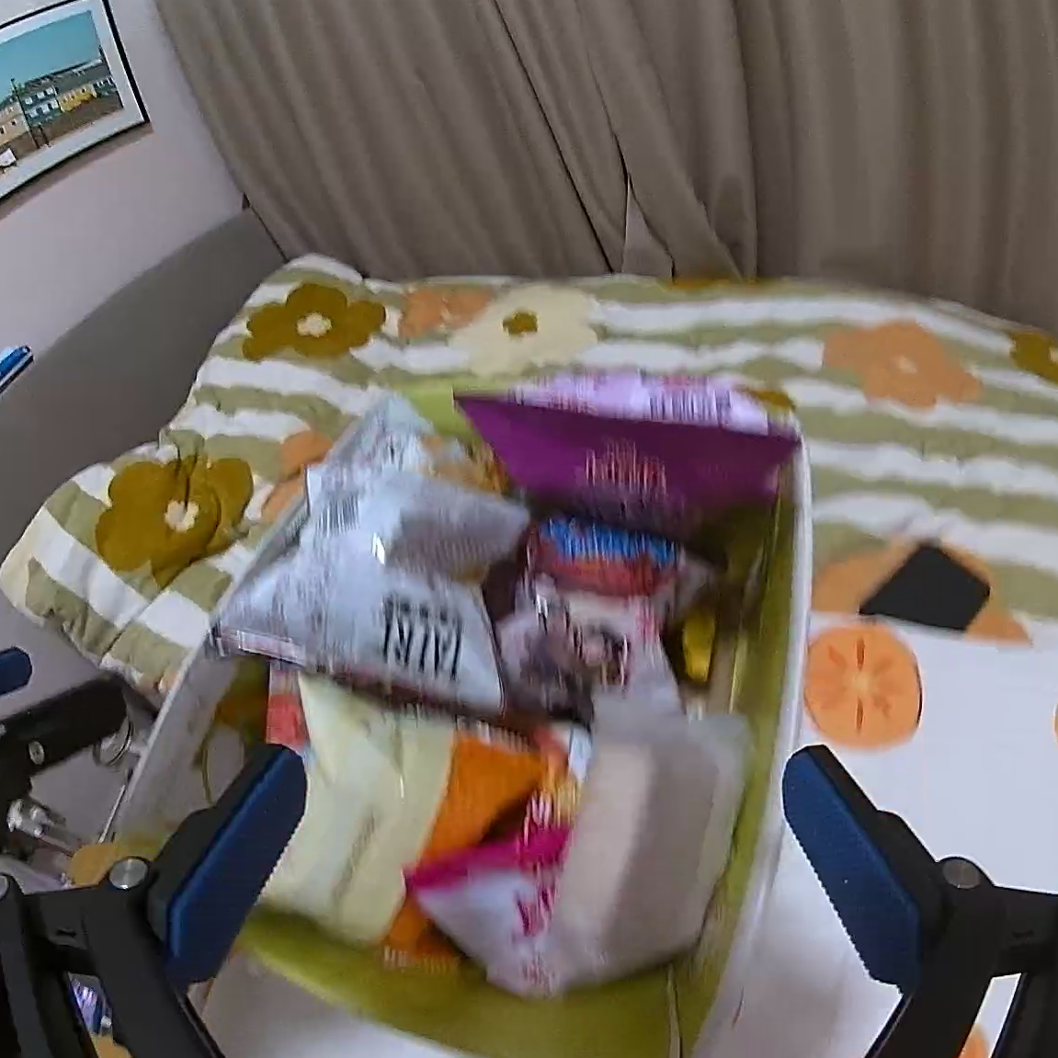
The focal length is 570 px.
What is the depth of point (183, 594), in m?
0.717
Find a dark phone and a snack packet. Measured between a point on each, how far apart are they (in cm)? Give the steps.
Dark phone: pixel (935, 592), depth: about 50.9 cm
Snack packet: pixel (643, 451), depth: about 22.2 cm
Difference in the image plane: about 39.5 cm
Depth difference = 50.9 - 22.2 = 28.7 cm
Distance = sqrt(difference in the image plane^2 + depth difference^2) = sqrt(39.5^2 + 28.7^2) = 48.8 cm
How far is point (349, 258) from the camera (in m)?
1.267
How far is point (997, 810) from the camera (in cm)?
21.7
